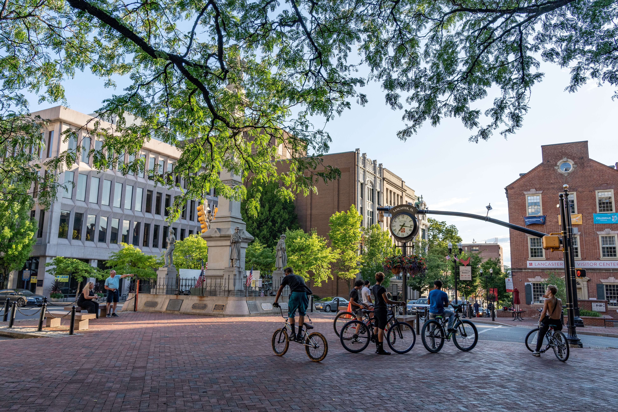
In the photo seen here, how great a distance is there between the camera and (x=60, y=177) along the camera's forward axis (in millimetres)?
40500

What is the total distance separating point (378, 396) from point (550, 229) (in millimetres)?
38964

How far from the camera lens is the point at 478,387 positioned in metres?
7.01

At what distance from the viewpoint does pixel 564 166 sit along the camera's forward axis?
39.7m

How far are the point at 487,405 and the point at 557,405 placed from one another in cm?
101

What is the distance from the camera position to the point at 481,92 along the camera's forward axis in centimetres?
1045

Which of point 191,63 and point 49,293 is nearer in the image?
point 191,63

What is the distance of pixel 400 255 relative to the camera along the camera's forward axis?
51.4 feet

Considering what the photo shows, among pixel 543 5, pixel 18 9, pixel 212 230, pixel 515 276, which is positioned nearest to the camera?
pixel 543 5

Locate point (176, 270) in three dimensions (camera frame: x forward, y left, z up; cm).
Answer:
(2278, 691, -338)

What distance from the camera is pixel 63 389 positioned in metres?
6.25

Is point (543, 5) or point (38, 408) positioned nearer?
point (38, 408)

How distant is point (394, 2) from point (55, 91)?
8.46 meters

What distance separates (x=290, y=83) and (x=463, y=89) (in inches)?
168

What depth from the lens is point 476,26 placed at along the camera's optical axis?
400 inches

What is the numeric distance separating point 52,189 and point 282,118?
5936mm

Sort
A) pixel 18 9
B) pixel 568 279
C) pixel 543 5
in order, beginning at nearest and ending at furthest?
pixel 543 5, pixel 18 9, pixel 568 279

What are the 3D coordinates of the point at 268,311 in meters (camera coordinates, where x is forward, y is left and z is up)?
(21.25, 1.96, -5.11)

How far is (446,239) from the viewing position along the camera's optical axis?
202ft

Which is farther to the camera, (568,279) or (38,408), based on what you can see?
(568,279)

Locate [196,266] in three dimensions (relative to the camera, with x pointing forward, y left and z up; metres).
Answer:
(43.06, 11.04, -6.01)

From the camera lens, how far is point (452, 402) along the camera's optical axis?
6.00 meters

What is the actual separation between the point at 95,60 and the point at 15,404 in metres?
8.39
